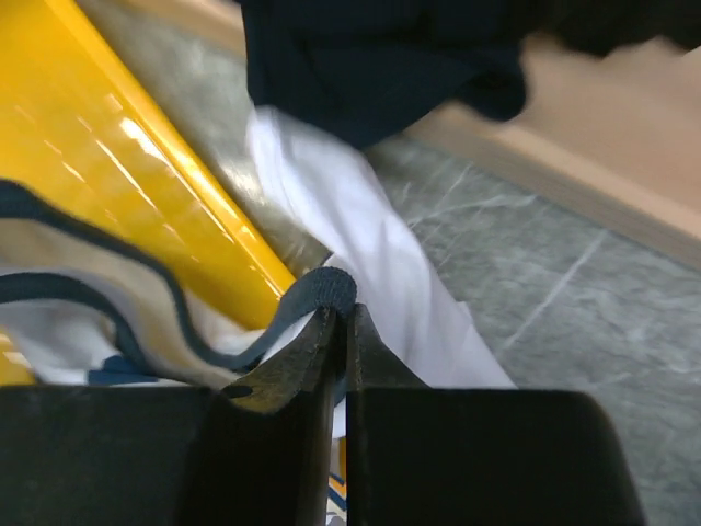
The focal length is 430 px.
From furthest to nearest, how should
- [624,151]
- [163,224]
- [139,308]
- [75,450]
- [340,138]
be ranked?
[624,151], [163,224], [340,138], [139,308], [75,450]

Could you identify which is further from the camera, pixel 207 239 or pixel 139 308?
pixel 207 239

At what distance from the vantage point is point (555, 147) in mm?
252

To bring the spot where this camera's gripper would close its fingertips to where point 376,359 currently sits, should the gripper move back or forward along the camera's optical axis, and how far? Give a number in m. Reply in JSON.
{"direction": "back", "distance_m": 0.056}

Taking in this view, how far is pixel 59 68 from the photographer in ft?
0.899

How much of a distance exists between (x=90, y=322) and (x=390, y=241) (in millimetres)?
158

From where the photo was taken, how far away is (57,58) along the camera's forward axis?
27.4 centimetres

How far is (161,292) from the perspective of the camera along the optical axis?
9.00 inches

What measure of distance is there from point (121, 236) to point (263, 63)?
145 millimetres

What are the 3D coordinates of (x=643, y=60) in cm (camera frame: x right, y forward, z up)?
(20.6, 30.7, 14.4)

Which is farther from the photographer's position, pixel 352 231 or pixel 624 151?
pixel 624 151

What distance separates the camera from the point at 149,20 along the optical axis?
0.922ft

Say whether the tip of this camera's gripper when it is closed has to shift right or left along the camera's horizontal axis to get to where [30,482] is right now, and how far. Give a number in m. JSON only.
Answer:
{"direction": "left", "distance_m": 0.018}

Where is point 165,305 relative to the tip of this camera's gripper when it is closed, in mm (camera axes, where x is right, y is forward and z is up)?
(-98, 80, -6)

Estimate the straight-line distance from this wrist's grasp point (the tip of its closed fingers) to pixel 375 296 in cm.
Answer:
7.8

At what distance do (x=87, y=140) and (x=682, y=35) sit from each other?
41.6 cm

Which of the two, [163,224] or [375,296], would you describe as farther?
[163,224]

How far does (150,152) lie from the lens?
10.98 inches

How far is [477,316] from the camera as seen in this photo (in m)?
0.302

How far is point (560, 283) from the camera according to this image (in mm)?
308

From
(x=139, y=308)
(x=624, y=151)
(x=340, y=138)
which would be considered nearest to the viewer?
(x=139, y=308)

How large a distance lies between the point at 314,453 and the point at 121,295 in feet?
0.578

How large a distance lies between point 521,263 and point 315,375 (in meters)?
0.253

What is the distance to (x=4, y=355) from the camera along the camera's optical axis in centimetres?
26.7

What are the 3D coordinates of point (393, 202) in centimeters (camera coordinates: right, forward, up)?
(2.4, 29.6, 4.0)

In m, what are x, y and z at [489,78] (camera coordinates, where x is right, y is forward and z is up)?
(0.071, 0.234, 0.100)

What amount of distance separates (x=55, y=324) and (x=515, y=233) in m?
0.279
